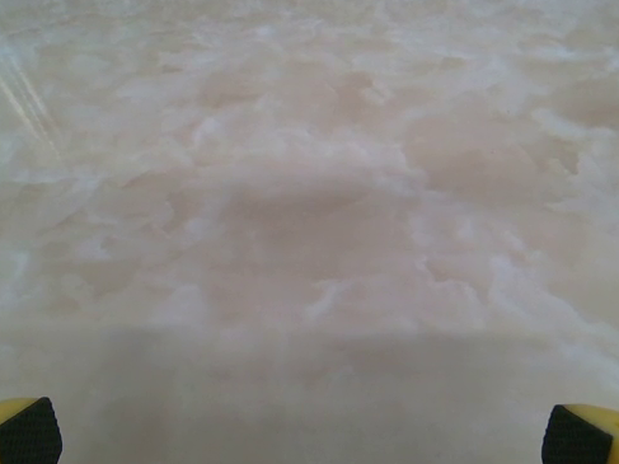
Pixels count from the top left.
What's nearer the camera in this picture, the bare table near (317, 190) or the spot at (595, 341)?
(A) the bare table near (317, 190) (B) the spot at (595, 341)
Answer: B
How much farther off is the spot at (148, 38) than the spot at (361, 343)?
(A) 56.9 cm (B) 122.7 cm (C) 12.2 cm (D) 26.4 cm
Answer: C
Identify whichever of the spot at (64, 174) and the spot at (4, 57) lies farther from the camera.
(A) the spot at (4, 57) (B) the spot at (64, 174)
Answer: A
